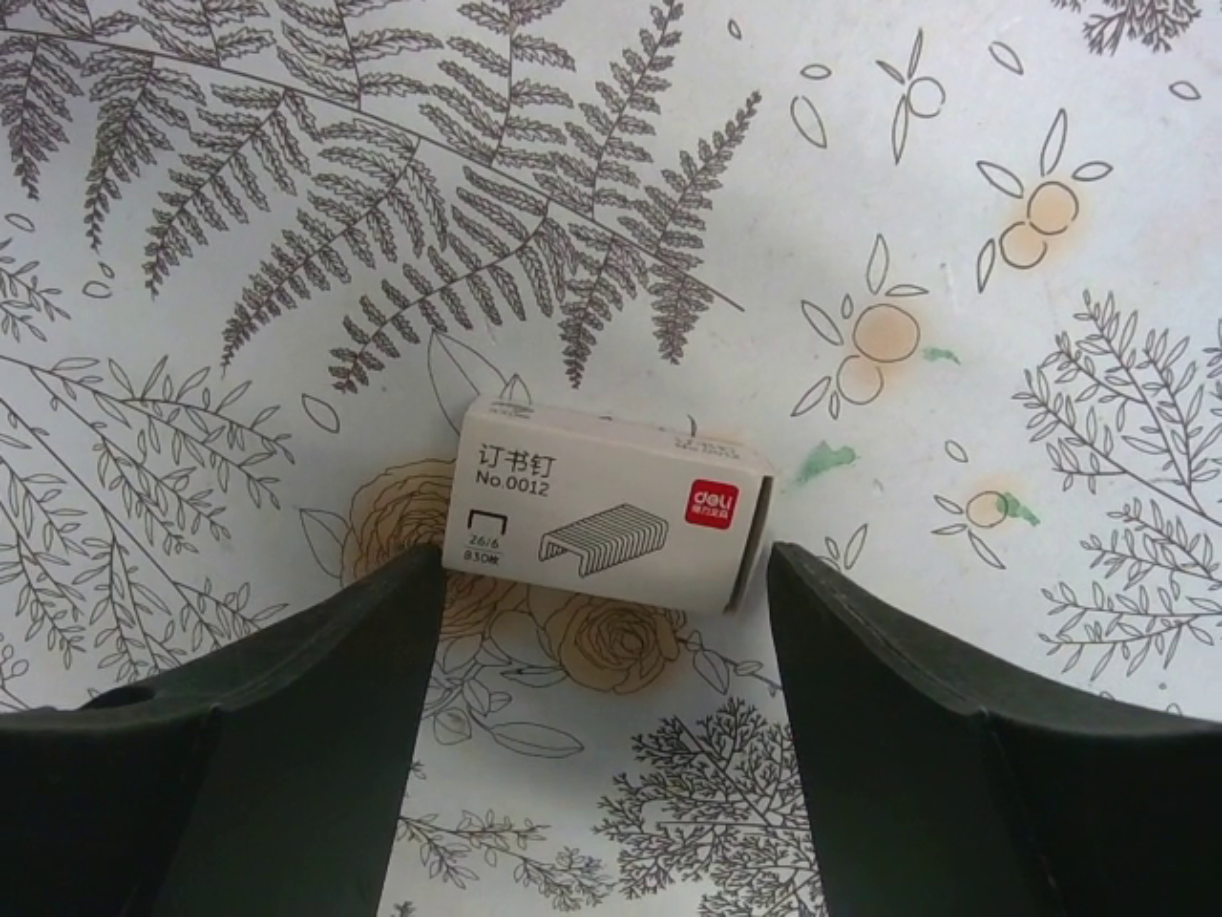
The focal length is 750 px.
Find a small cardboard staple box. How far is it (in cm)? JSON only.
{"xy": [575, 501], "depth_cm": 13.5}
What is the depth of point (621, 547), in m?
0.137
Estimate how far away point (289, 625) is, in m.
0.099
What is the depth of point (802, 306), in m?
0.141
